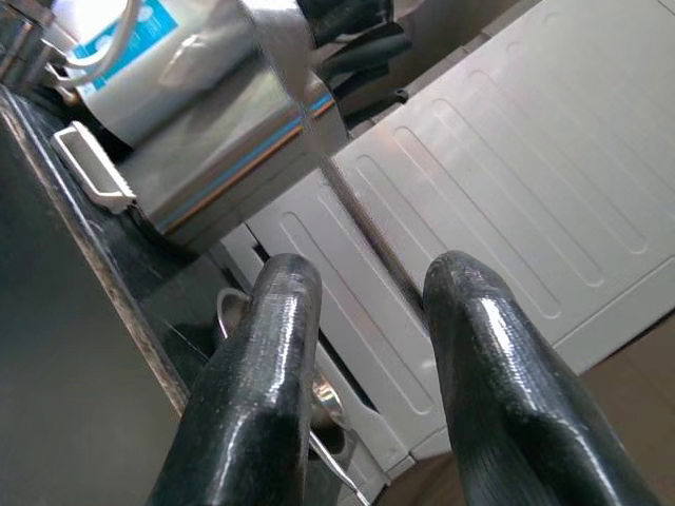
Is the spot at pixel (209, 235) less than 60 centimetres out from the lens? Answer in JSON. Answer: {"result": true}
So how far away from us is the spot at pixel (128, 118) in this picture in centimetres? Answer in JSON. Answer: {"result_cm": 41}
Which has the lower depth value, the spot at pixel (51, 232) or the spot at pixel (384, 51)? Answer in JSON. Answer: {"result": "spot at pixel (51, 232)"}
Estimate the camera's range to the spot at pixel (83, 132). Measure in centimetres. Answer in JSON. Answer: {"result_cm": 36}
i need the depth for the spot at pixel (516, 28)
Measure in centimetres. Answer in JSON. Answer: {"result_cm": 72}
